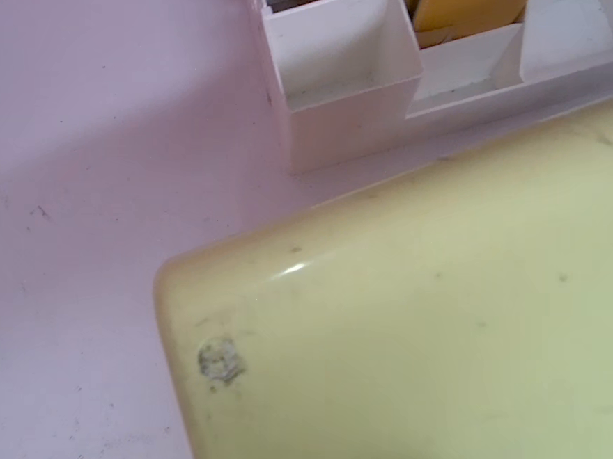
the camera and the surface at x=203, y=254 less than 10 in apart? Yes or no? Yes
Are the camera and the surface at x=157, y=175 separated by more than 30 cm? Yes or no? Yes
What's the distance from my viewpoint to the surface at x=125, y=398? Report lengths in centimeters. Approximately 31.9 cm
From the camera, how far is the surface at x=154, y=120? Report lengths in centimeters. Approximately 38.3 cm
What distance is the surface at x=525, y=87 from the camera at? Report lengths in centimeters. Approximately 34.5 cm
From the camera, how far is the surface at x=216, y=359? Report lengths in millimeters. Approximately 106 mm
